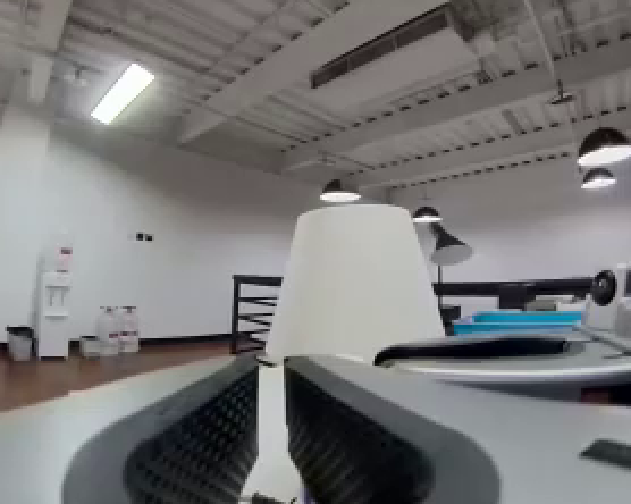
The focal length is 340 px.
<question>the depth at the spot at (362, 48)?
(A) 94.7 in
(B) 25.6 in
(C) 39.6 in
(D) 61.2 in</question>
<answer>(A)</answer>
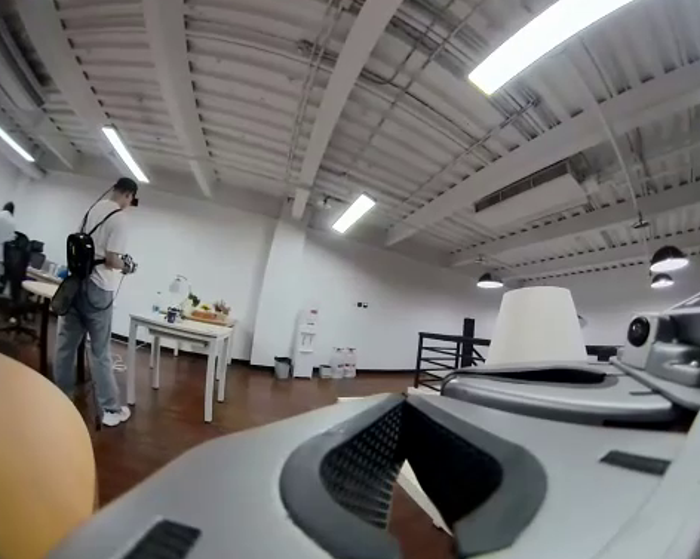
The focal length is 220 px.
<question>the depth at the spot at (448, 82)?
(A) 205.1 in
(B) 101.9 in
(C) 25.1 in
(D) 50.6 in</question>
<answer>(D)</answer>
